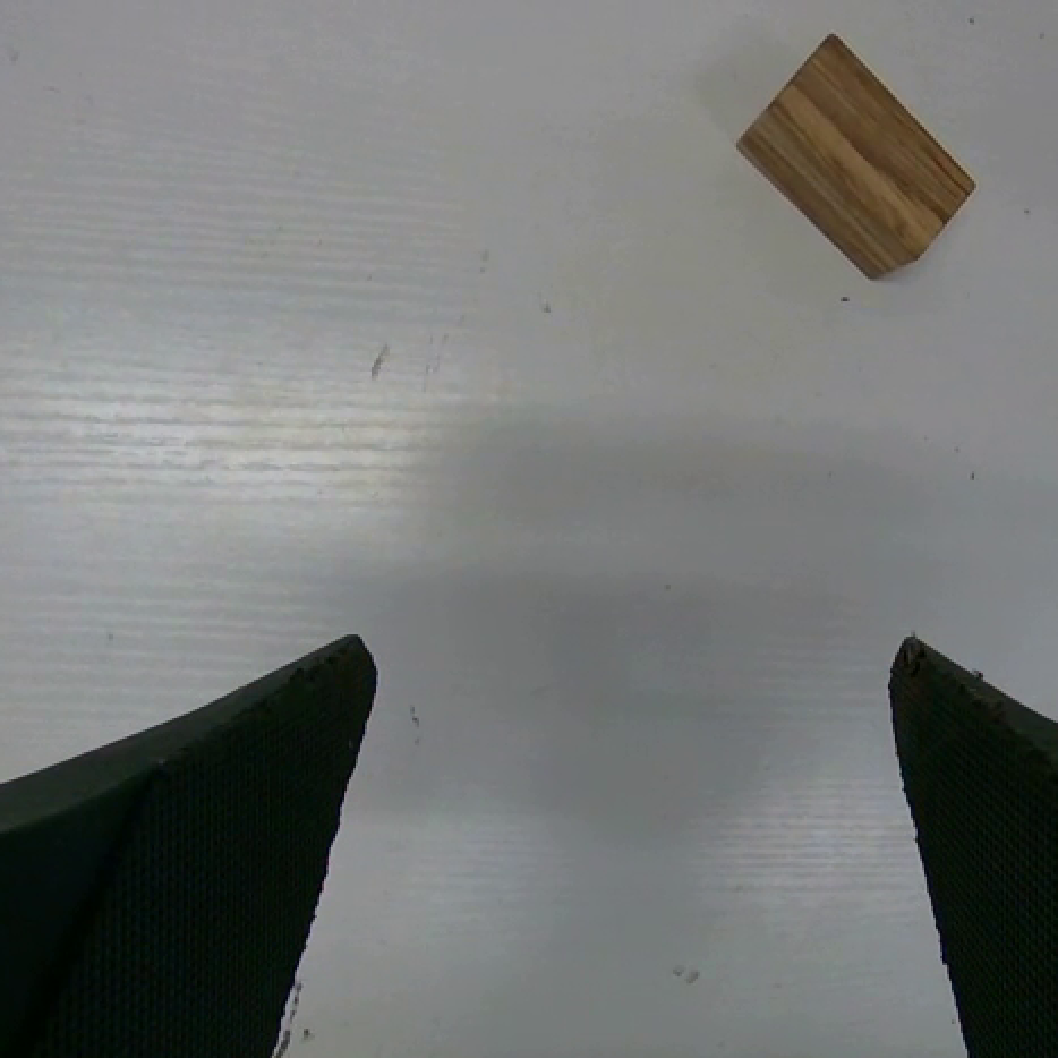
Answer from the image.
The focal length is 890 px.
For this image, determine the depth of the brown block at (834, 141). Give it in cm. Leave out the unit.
24.3
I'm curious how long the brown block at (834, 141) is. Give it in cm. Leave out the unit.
5.8
